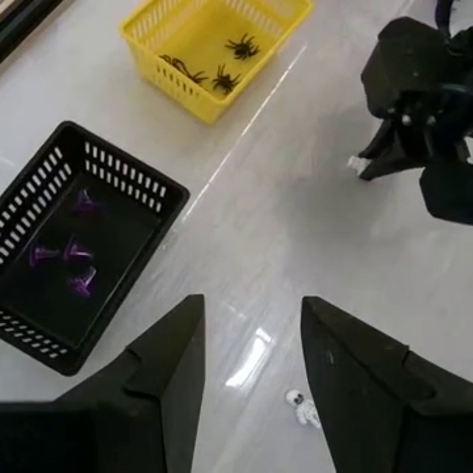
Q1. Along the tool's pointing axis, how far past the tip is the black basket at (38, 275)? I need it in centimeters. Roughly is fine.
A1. 21 cm

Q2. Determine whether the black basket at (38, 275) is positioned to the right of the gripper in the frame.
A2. no

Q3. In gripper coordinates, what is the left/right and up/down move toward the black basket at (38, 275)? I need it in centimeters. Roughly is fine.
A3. 15 cm left and 8 cm down

